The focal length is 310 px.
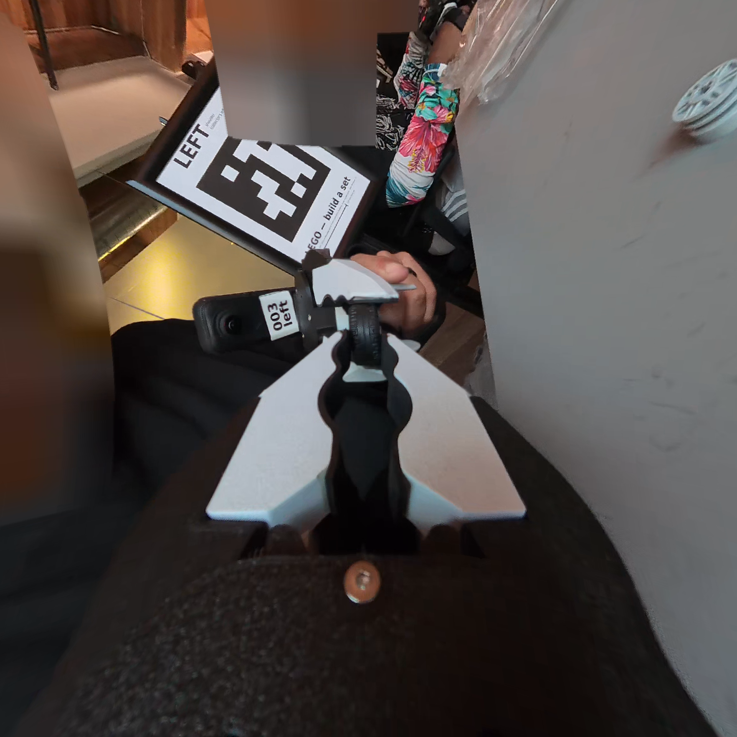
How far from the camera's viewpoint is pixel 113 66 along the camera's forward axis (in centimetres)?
267.4

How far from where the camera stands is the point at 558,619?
4.5 centimetres

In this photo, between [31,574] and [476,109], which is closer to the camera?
[31,574]

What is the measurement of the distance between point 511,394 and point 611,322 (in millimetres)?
51

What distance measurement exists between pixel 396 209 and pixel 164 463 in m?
0.86

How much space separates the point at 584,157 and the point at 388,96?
96.3 centimetres

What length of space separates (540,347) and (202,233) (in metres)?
2.91

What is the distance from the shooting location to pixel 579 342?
128mm

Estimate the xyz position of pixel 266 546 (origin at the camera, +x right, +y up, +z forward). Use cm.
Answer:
(-2.0, -3.5, 6.1)

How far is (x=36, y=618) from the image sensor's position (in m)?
0.19

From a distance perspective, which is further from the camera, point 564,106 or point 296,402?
point 564,106

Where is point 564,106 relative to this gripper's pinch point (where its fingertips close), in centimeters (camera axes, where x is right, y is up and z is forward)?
(13.5, 16.4, 6.0)

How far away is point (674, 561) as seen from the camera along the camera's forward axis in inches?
3.05

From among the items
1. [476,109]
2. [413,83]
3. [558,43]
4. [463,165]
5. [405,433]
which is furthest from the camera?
[413,83]

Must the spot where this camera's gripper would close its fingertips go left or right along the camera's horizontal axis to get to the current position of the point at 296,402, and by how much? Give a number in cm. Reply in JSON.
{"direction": "left", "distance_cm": 2.1}

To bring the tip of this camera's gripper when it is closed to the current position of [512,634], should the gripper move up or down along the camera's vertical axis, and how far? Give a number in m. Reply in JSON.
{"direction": "down", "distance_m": 0.053}

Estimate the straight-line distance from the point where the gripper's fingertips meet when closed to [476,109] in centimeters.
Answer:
45.1

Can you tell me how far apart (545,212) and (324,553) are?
277 millimetres

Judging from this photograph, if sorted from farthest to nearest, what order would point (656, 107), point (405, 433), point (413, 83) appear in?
1. point (413, 83)
2. point (656, 107)
3. point (405, 433)

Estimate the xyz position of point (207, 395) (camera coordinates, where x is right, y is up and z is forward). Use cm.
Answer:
(-15.9, -2.7, 30.5)

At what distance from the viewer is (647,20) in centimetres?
16.9

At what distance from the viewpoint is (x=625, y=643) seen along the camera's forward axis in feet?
0.15

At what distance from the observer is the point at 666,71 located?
5.61 inches

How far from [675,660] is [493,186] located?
30.5 cm

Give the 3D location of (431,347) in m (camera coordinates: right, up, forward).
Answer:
(0.399, 0.136, 1.967)

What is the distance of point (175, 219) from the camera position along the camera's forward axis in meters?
3.55

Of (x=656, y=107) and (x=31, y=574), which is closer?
(x=656, y=107)
